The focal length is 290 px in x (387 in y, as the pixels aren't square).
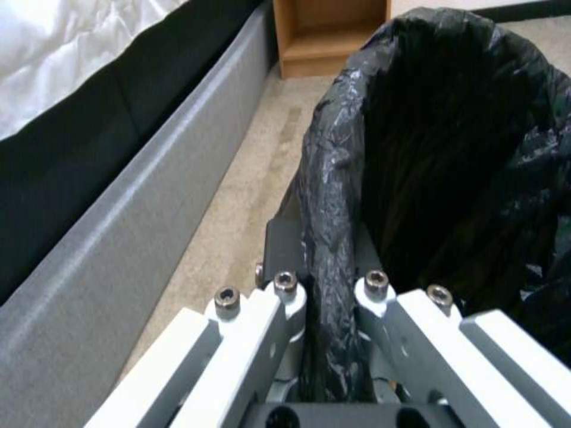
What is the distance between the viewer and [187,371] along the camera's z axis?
2.81 inches

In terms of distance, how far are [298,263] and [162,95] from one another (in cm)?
59.9

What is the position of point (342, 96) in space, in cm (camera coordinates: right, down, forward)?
(2.4, -3.6, 11.8)

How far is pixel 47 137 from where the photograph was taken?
1.242 feet

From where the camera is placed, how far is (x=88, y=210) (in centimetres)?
44.0

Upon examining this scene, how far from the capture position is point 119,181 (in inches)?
19.02

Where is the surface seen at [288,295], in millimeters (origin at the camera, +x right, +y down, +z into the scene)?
(1, 19, 90)

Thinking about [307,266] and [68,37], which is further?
[68,37]

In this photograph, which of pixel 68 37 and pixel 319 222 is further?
pixel 68 37

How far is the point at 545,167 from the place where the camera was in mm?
180

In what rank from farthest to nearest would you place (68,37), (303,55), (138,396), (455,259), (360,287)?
(303,55) → (68,37) → (455,259) → (360,287) → (138,396)

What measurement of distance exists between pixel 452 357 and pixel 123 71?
0.577 m

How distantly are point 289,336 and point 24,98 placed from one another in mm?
398

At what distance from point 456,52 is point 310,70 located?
1.019 m

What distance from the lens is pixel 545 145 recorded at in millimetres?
178

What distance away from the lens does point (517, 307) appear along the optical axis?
191 millimetres

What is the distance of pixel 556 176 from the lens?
178mm
